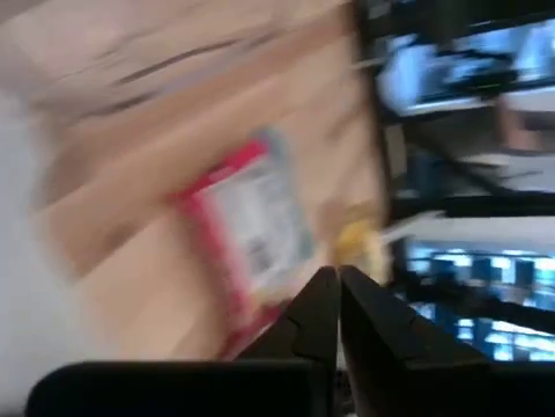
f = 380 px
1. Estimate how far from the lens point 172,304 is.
Roughly 27.4 cm.
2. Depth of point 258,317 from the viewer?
Roughly 31.6 cm.
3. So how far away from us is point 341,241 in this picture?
Roughly 52.5 cm.
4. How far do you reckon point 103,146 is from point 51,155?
Roughly 3.1 cm.
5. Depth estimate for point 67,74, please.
Roughly 21.3 cm.
